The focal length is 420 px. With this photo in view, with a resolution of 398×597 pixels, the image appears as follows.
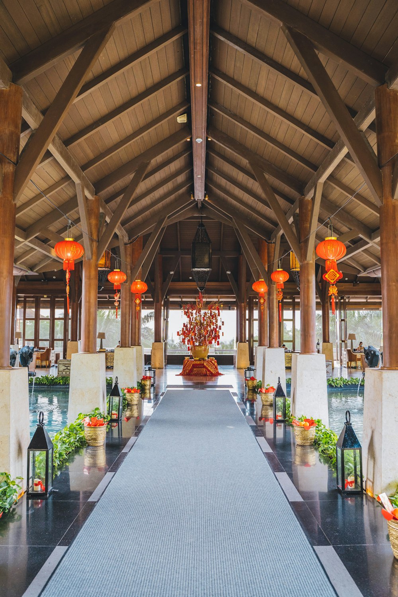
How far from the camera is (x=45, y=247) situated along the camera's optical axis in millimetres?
10391

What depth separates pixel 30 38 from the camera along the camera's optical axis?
4398mm

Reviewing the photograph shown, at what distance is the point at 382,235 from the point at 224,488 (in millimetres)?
2913

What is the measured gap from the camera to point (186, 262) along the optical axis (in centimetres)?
1831

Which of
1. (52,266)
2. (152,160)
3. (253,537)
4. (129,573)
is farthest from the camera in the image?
(52,266)

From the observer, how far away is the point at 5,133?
407cm

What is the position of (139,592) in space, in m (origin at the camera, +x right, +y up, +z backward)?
(-0.35, -1.73, -2.44)

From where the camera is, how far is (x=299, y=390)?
6859 mm

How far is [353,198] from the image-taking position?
7461mm

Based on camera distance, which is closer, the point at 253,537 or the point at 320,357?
the point at 253,537

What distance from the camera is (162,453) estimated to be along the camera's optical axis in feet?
17.2

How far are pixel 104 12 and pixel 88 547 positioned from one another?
17.3 ft

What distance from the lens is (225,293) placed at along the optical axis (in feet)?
60.8

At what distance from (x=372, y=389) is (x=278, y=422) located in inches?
132

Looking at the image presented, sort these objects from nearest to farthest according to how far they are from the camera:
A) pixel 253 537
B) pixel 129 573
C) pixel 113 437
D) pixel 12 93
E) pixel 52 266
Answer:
pixel 129 573
pixel 253 537
pixel 12 93
pixel 113 437
pixel 52 266

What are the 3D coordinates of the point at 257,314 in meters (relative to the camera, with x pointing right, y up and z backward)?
(2.74, -0.76, -19.53)

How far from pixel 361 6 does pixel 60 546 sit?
543cm

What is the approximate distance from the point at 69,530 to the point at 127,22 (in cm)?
553

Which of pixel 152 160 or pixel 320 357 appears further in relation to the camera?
pixel 152 160

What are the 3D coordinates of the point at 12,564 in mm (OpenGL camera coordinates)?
(-1210, -1726, -2693)

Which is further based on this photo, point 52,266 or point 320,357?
point 52,266

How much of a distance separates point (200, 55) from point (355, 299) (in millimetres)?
15474

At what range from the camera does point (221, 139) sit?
812 centimetres
